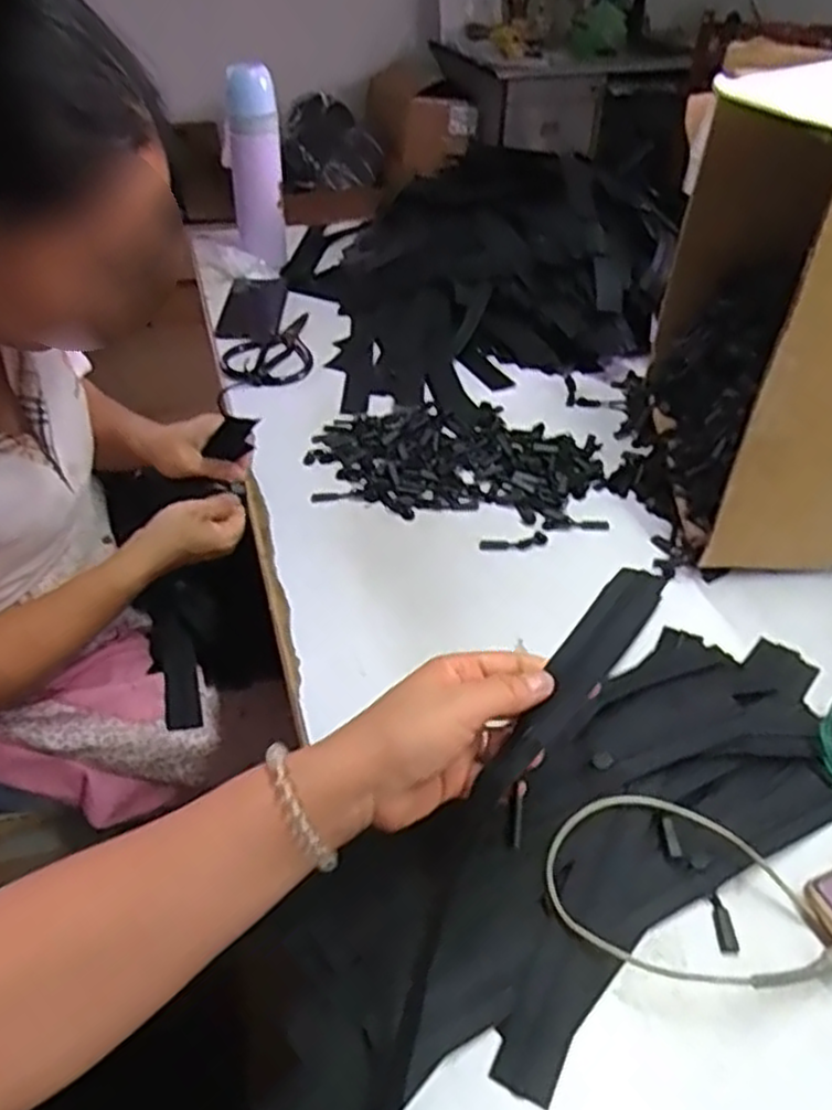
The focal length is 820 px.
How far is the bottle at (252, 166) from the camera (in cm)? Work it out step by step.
Edges: (253, 63), (272, 268)
True size: about 28.0 cm
Size in the image = sqrt((272 - 253)^2 + (268 - 63)^2) = 206 px
Distance from the camera = focal length * true size / size in the image = 820 * 28.0 / 206 = 111.5 cm
